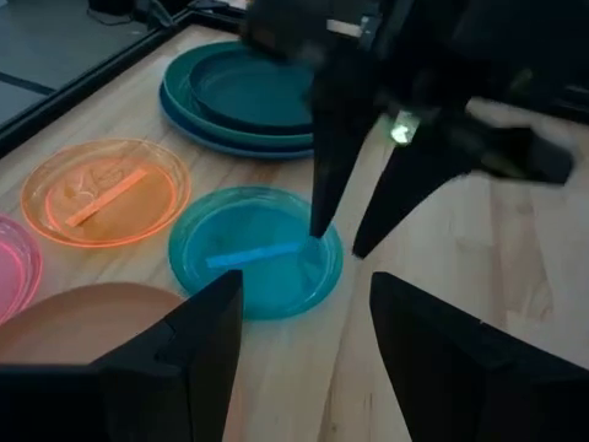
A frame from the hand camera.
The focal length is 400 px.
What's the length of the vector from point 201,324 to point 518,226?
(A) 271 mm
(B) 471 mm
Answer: (B) 471 mm
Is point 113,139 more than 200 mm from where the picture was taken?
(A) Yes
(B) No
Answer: (A) Yes
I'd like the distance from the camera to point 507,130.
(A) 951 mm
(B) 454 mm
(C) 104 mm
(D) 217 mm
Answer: (D) 217 mm
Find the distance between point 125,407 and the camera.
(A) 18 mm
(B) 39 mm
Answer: (B) 39 mm
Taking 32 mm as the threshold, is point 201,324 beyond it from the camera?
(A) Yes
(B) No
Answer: (A) Yes
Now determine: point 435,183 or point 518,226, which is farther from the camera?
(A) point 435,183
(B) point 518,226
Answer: (B) point 518,226
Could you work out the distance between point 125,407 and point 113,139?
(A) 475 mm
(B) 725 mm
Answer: (A) 475 mm
